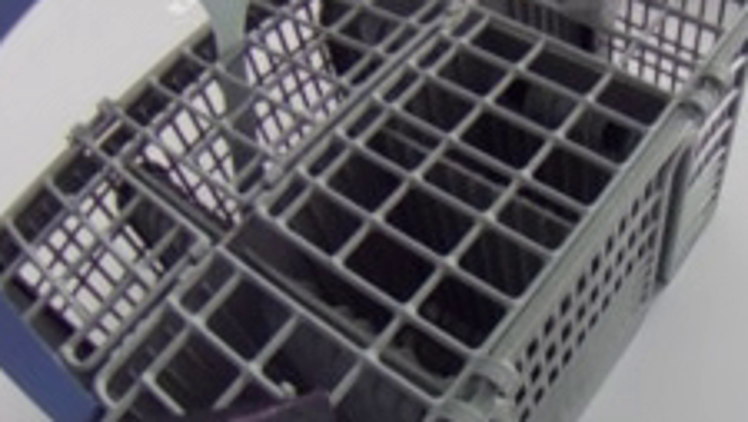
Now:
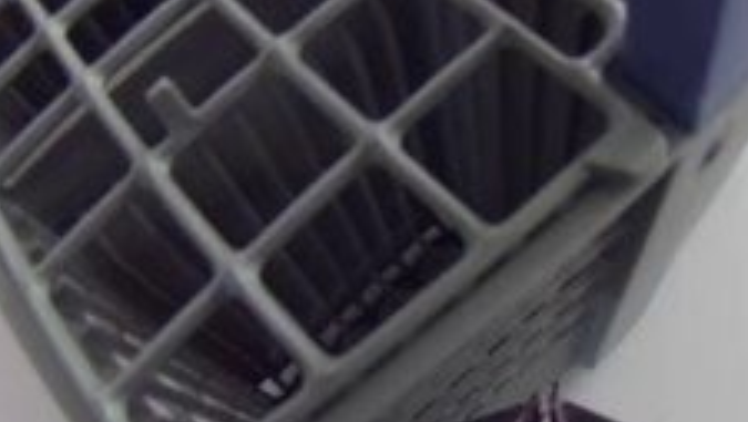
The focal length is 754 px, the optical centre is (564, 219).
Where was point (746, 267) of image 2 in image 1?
out of view
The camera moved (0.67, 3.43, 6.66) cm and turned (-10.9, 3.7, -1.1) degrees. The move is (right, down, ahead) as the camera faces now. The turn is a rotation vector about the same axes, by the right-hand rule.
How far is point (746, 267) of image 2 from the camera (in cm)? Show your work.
In image 1: out of view, so can't triangulate
Depth by eye ≈ 20.0 cm
